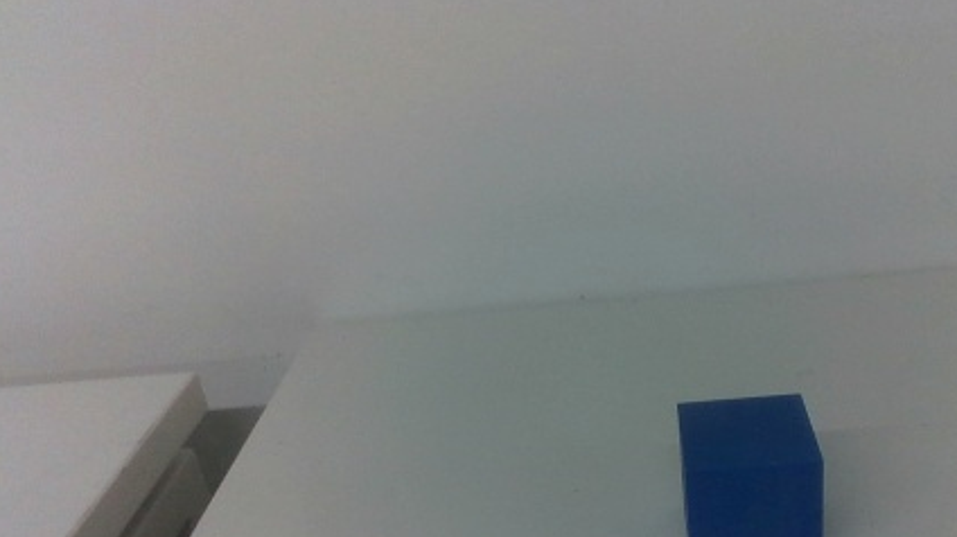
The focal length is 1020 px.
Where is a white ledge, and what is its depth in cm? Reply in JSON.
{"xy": [25, 483], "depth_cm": 52.1}
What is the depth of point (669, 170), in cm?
59.5
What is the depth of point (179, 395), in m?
0.591
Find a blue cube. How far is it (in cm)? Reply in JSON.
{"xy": [750, 483], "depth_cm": 37.3}
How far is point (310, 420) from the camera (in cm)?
54.8
